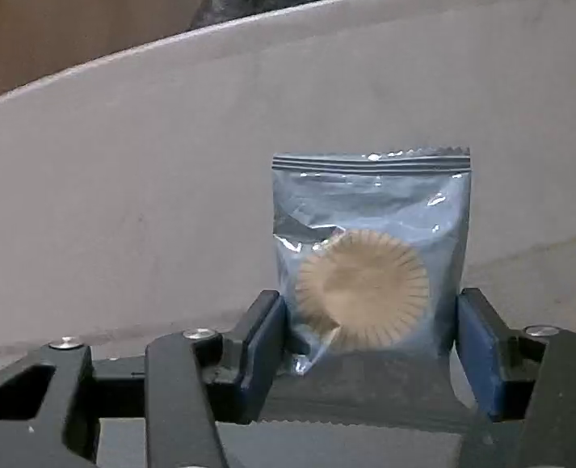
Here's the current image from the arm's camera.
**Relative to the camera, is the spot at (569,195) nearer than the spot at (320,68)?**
Yep

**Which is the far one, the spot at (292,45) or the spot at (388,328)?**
The spot at (292,45)

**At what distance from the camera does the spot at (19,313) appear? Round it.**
Approximately 13 inches

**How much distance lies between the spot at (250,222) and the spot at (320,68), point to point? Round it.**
Approximately 4 inches

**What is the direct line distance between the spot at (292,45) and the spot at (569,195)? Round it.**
Approximately 7 inches

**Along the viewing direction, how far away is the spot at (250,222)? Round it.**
Approximately 13 inches

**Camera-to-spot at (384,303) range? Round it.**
Approximately 6 inches

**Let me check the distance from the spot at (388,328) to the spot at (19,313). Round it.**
Approximately 10 inches

